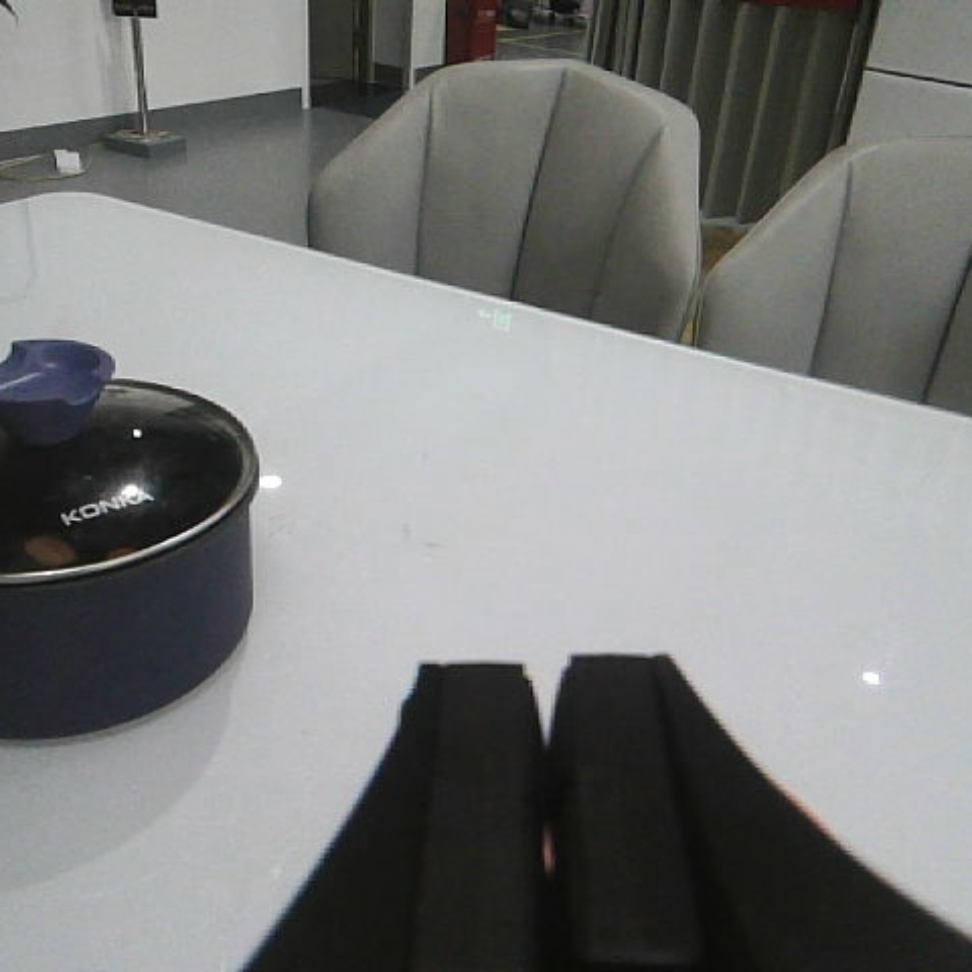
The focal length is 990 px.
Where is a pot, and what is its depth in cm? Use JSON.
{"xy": [67, 586], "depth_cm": 36.7}
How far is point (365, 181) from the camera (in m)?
1.159
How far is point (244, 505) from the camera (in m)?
0.434
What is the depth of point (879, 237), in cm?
102.9
